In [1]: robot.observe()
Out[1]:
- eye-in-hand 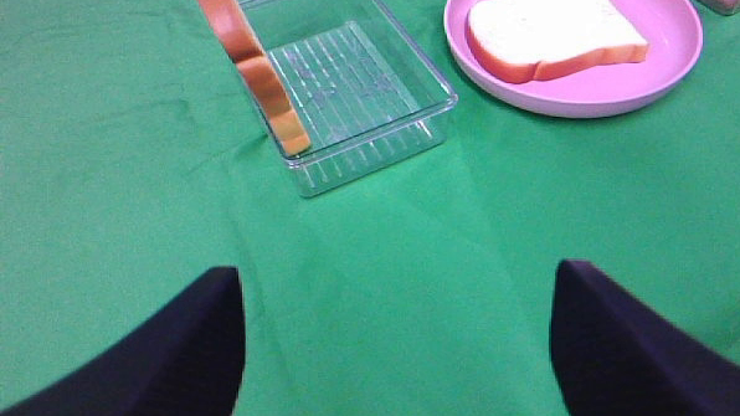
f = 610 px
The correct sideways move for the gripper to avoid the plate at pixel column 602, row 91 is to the left.
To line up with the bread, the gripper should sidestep right.
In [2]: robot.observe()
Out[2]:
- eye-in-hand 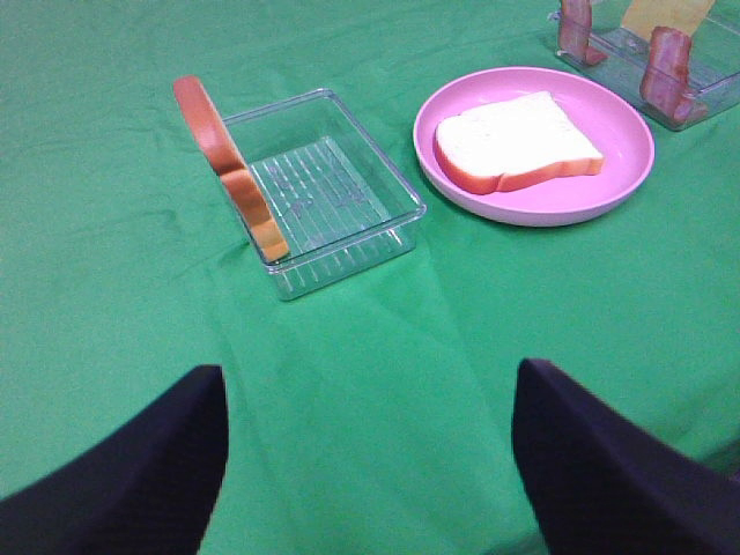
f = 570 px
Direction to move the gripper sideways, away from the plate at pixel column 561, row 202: left.
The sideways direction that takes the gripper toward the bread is right.
